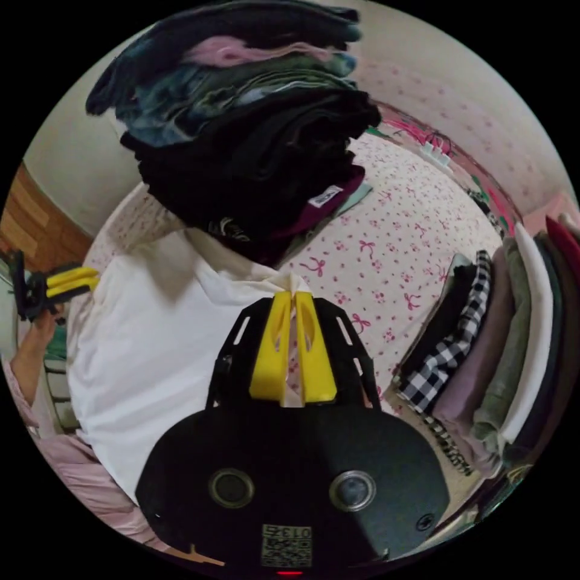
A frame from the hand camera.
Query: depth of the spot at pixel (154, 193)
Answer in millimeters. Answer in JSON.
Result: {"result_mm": 212}
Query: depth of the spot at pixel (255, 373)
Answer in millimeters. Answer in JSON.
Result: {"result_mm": 65}
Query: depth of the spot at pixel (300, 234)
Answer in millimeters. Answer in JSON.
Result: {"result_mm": 194}
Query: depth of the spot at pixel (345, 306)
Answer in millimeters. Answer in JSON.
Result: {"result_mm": 174}
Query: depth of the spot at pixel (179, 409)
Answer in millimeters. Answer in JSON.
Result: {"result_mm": 138}
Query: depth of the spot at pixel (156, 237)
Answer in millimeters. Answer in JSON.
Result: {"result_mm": 213}
